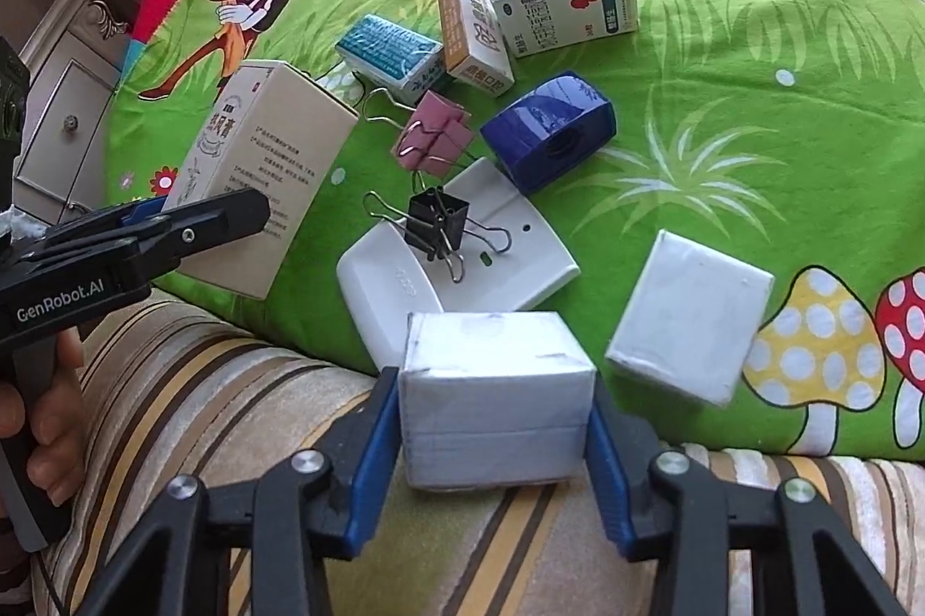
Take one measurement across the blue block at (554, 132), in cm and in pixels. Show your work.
Actual size ≈ 3.7 cm
Opposite edges: (528, 91), (576, 166)
Apparent size = √((576 - 528)² + (166 - 91)²) = 89 px
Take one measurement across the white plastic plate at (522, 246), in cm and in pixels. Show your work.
Actual size ≈ 8.5 cm
Opposite edges: (356, 326), (539, 212)
Apparent size = √((539 - 356)² + (326 - 212)²) = 216 px
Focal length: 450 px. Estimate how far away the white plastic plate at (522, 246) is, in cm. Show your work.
Depth = focal length · actual size / apparent size = 450 · 8.5 / 216 = 17.7 cm
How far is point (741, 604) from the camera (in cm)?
6.5
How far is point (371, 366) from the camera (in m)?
0.183
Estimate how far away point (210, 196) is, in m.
0.149
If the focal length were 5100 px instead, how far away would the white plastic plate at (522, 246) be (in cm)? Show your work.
Depth = focal length · actual size / apparent size = 5100 · 8.5 / 216 = 200.7 cm
